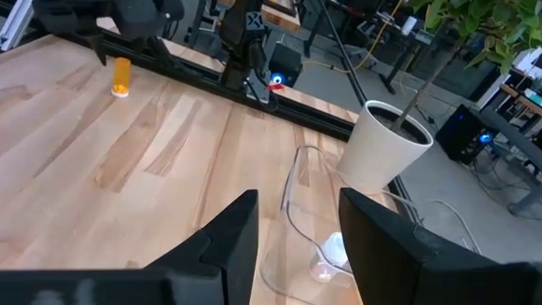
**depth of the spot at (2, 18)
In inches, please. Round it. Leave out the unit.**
23

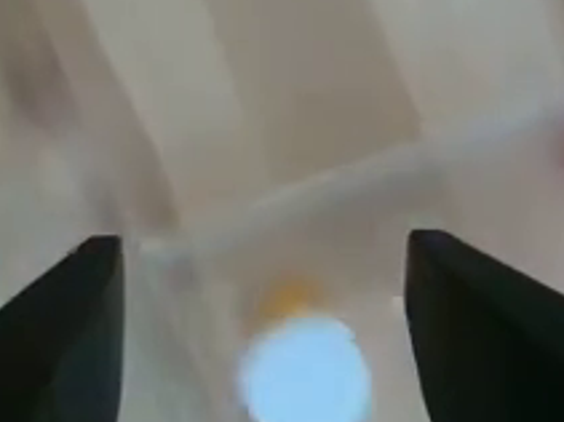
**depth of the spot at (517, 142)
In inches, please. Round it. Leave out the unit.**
10

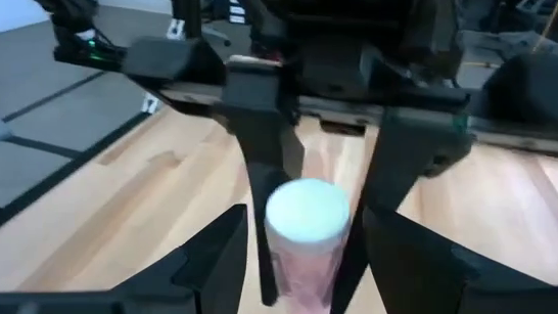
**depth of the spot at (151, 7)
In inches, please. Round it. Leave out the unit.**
153

